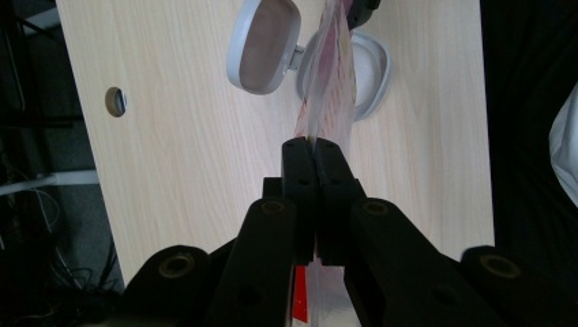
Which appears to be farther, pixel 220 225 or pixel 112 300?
pixel 112 300

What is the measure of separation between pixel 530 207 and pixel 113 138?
0.620m

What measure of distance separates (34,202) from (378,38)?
2.005 m

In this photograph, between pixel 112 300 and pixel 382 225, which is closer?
pixel 382 225

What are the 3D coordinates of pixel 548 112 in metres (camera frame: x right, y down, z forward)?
(0.310, -0.061, 0.351)

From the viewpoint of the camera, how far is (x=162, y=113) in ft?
1.480

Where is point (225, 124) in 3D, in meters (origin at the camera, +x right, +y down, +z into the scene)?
(-0.089, -0.055, 0.417)

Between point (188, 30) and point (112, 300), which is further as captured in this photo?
point (112, 300)

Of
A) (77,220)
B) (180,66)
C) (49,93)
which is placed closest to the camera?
(180,66)

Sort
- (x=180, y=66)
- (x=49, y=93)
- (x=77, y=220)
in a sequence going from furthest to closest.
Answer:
1. (x=77, y=220)
2. (x=49, y=93)
3. (x=180, y=66)

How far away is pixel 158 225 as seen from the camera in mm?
497

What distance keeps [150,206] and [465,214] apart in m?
0.462

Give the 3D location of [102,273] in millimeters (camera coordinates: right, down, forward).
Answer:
(-965, 568, 1522)

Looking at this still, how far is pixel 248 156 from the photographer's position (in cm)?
41.3

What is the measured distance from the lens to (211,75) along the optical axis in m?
0.410

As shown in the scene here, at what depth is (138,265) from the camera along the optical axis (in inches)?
21.07

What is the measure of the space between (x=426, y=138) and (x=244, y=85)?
21.9 cm

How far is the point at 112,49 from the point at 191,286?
0.526 metres

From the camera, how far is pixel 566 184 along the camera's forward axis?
1.117ft

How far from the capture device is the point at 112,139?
499 mm

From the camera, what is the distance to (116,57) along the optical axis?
0.463m

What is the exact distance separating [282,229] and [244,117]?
0.350 metres

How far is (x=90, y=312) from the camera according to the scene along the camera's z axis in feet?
4.592
